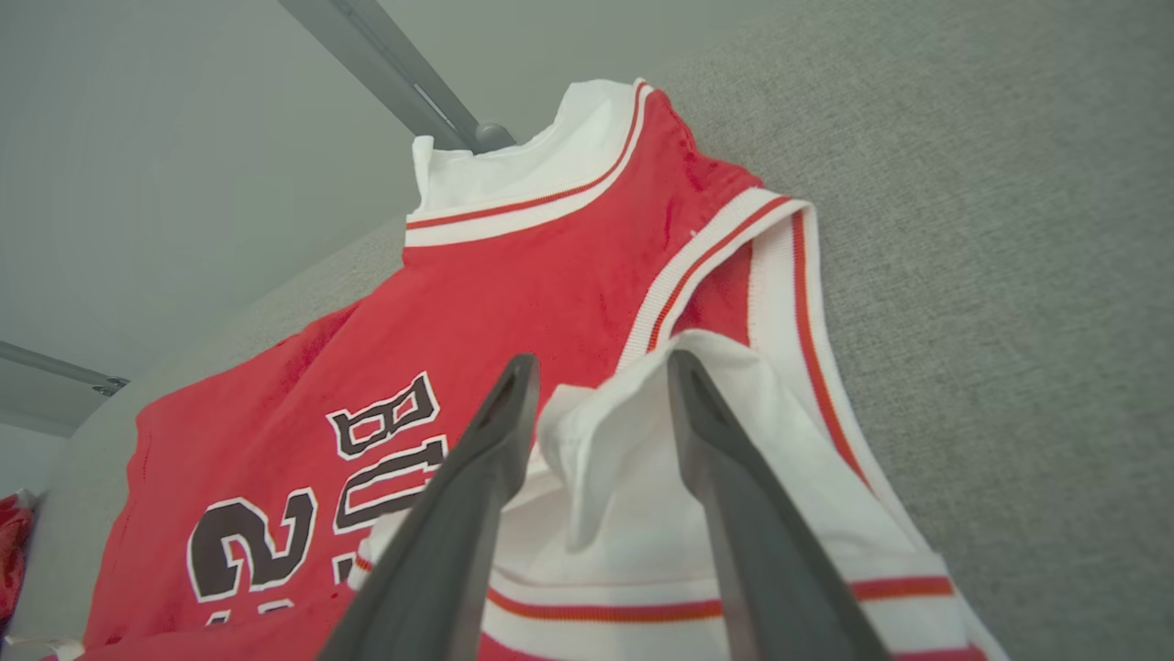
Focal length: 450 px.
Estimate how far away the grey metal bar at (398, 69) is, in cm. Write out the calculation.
Actual span ≈ 7.2 cm
Endpoints: (374, 95), (417, 50)
Apparent span = √((417 − 374)² + (95 − 50)²) = 62 px
Depth = focal length × actual span / apparent span = 450 × 7.2 / 62 = 52.3 cm
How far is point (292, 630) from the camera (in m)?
0.162
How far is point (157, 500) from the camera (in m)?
0.263
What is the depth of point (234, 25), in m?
0.436
